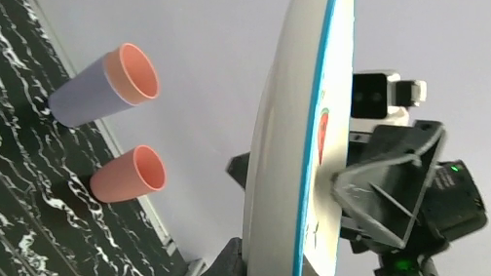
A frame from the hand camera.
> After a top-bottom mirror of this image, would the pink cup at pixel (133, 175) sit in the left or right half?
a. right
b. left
b. left
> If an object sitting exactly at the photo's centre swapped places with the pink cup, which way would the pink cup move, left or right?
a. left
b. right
b. right
